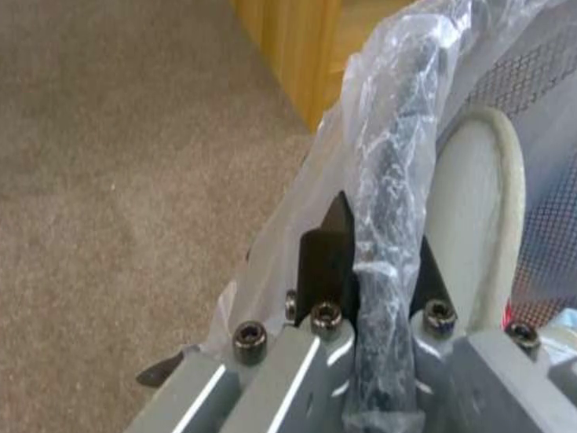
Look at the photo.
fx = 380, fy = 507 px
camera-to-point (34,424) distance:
0.38 m
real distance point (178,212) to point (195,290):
0.10 m
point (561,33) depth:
0.15 m
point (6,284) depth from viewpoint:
0.45 m
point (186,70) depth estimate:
0.68 m
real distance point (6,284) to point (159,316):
0.17 m
